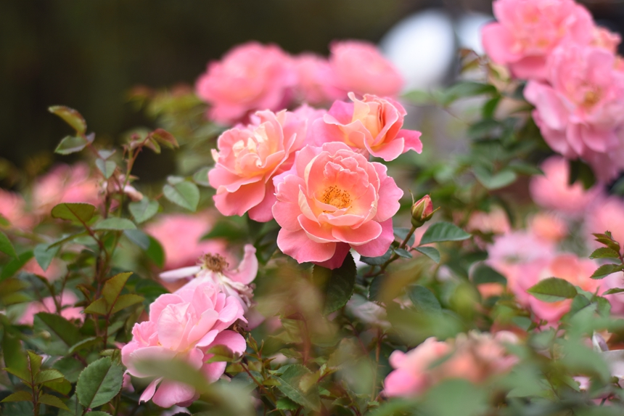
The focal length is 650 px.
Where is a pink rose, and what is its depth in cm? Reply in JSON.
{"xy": [334, 205], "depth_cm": 40.1}
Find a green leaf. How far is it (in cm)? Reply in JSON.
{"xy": [337, 283], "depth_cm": 40.5}
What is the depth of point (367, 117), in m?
0.42
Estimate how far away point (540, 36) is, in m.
0.56
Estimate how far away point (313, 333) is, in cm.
40.2
